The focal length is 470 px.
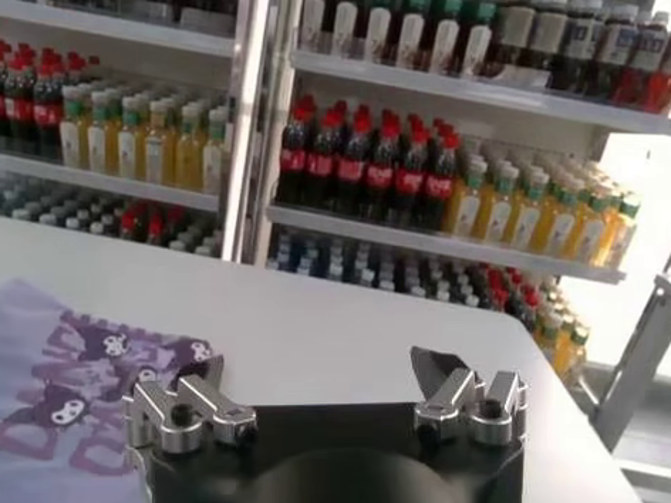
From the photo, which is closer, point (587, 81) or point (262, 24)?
point (262, 24)

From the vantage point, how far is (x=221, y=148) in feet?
3.636

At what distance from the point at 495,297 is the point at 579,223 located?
25.6 cm

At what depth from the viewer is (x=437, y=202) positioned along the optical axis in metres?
1.130

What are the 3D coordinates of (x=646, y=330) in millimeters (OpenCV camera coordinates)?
(642, 164, 1001)

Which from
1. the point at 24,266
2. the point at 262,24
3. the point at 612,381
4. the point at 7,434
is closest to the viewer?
the point at 7,434

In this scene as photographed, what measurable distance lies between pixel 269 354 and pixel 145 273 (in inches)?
8.36

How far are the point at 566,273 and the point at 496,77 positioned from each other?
1.582 ft

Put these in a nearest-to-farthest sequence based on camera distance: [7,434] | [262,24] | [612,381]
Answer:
[7,434] → [262,24] → [612,381]

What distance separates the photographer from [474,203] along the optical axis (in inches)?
43.99

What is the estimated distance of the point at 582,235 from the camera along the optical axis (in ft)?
3.677

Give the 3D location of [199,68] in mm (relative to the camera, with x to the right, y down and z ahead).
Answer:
(-402, -538, 1379)

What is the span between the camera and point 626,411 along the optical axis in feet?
3.418

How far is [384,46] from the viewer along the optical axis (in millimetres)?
1060

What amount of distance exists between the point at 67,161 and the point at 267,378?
98.4 cm

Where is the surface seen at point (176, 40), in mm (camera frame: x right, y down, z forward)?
(-353, -468, 1034)

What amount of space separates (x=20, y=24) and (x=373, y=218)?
120.0 cm

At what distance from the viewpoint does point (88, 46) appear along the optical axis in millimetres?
1364

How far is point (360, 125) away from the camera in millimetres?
1106

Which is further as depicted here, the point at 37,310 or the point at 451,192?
the point at 451,192

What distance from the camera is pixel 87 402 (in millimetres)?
354

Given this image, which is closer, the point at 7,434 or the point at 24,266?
the point at 7,434

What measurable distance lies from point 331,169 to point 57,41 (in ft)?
3.129
